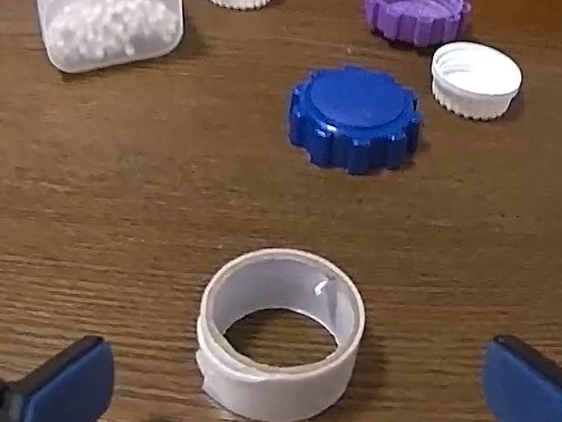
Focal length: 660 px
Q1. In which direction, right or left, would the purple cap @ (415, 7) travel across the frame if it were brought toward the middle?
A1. left

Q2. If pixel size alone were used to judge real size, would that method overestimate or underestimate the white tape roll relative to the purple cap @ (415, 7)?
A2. overestimate

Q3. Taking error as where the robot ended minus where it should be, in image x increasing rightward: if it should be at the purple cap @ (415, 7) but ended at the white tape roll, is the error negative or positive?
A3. negative

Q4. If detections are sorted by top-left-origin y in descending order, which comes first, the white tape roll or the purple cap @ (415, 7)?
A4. the white tape roll

